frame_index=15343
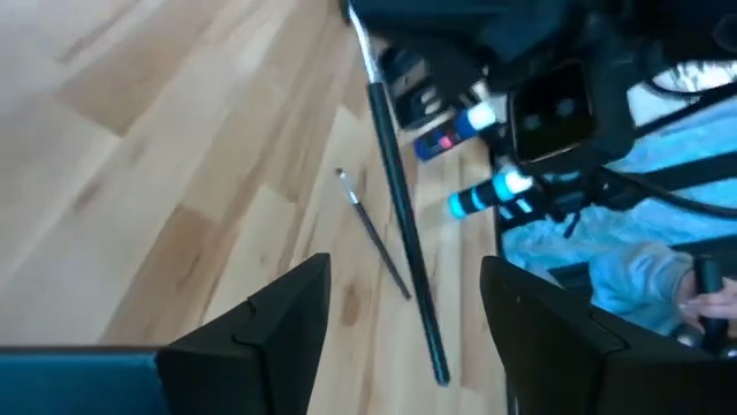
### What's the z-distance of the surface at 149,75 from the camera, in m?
0.239 meters

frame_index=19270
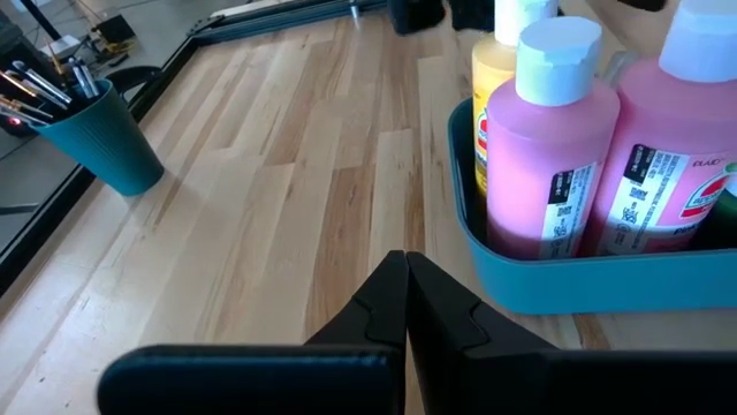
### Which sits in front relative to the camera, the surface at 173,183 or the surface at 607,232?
the surface at 607,232

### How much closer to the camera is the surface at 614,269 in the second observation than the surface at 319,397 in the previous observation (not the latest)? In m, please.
0.087 meters

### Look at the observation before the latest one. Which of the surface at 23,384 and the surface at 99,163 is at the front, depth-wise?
the surface at 23,384

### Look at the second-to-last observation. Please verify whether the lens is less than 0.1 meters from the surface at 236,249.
no

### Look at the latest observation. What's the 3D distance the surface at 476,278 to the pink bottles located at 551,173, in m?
0.125 meters

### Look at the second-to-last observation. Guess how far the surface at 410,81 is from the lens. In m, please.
0.240 meters

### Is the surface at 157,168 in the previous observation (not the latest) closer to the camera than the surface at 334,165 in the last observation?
yes

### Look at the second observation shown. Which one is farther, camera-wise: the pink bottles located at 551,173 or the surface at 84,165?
the surface at 84,165

